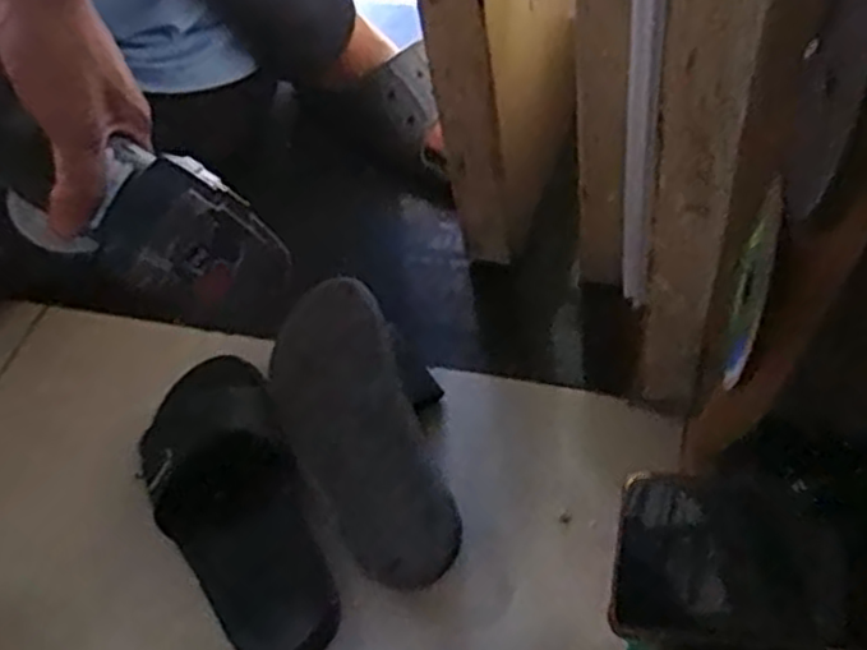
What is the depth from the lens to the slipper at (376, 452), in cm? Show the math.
Edge pixels: (305, 292), (420, 588)
Physical span across the view ~ 25.7 cm
Span in pixels = sqrt((420 - 305)**2 + (588 - 292)**2) = 318 px
Focal length ~ 860 px
Distance = focal length * physical span / span in pixels = 860 * 25.7 / 318 = 69.5 cm
